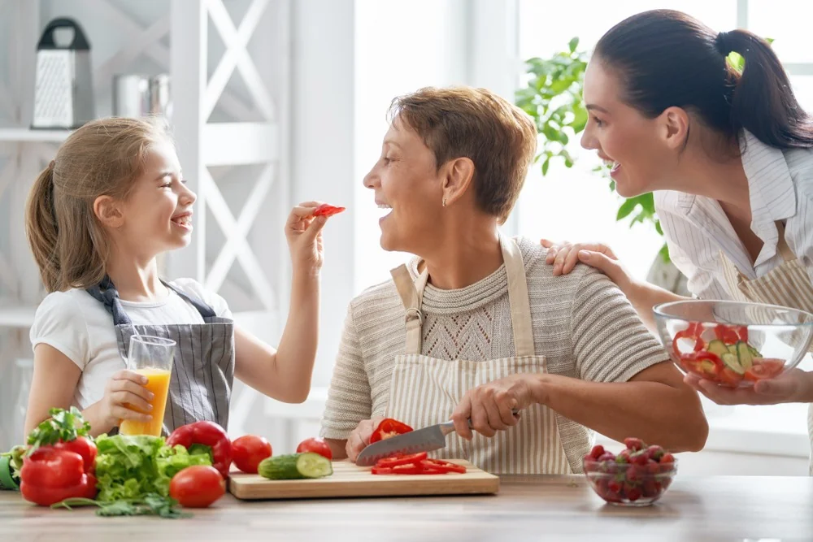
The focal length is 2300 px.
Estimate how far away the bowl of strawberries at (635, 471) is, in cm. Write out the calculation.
Opposite edges: (583, 471), (676, 471)
Physical size ≈ 12.1 cm
Size in the image = 676 - 583 = 93 px
Depth = focal length · physical size / size in the image = 2300 · 12.1 / 93 = 299.2 cm
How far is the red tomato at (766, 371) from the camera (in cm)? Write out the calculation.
Opposite edges: (746, 370), (784, 369)
Physical size ≈ 4.9 cm
Size in the image = √((784 - 746)² + (370 - 369)²) = 38 px
Depth = focal length · physical size / size in the image = 2300 · 4.9 / 38 = 296.6 cm
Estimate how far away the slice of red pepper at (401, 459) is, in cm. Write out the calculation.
Opposite edges: (375, 465), (427, 454)
Physical size ≈ 7.2 cm
Size in the image = √((427 - 375)² + (465 - 454)²) = 53 px
Depth = focal length · physical size / size in the image = 2300 · 7.2 / 53 = 312.5 cm
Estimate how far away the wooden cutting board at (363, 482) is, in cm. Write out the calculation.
Opposite edges: (228, 482), (497, 477)
Physical size ≈ 35.9 cm
Size in the image = √((497 - 228)² + (482 - 477)²) = 269 px
Depth = focal length · physical size / size in the image = 2300 · 35.9 / 269 = 307.0 cm
